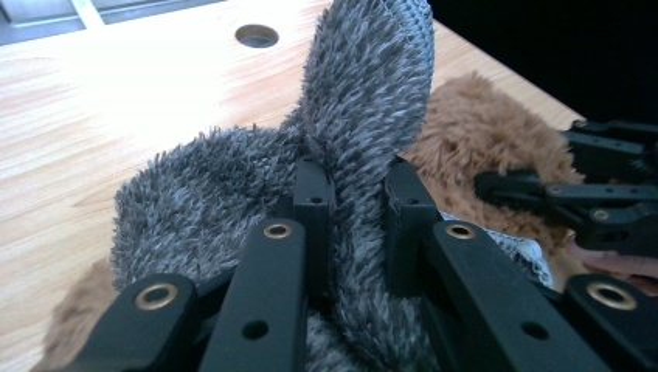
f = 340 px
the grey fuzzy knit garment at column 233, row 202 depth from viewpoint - 5 inches
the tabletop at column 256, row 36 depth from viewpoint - 15 inches
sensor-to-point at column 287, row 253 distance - 3 inches
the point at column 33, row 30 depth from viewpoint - 51 inches
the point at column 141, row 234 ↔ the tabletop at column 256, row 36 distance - 14 inches
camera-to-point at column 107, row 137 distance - 11 inches
